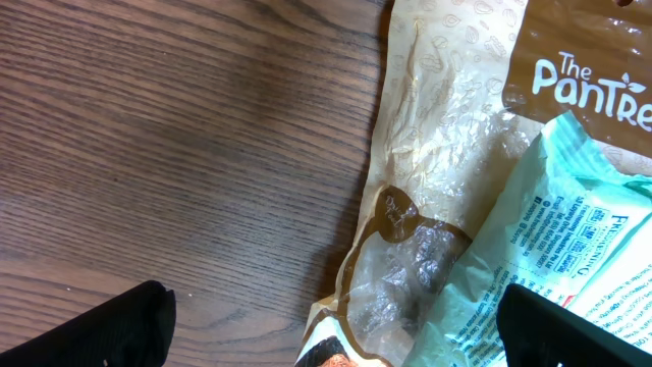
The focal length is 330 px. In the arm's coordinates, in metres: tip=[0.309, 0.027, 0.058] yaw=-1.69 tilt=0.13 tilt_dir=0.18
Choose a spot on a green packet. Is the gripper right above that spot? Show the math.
Green packet: pixel (568, 218)
Where the gripper would land: (331, 210)
Gap right in the image ≈ 0.066 m
Gap up in the image ≈ 0.026 m (measured in the arm's xy plane; from this camera angle, the point appears below the landing spot)
Image right, in the arm's axes = (cos(yaw), sin(yaw)) = (cos(-1.69), sin(-1.69)) = (-0.119, -0.993)
Image up, in the arm's axes = (-sin(yaw), cos(yaw)) = (0.993, -0.119)
Move = gap right × image right + gap up × image up = 0.066 × (-0.119, -0.993) + 0.026 × (0.993, -0.119) = (0.018, -0.069) m
Target = tip + move = (0.309, 0.027) + (0.018, -0.069) = (0.327, -0.042) m
Length of the move = √(0.018² + (-0.069)²) = 0.071 m
Lined up (within 0.02 m)? 0.071 ≥ 0.02, so no
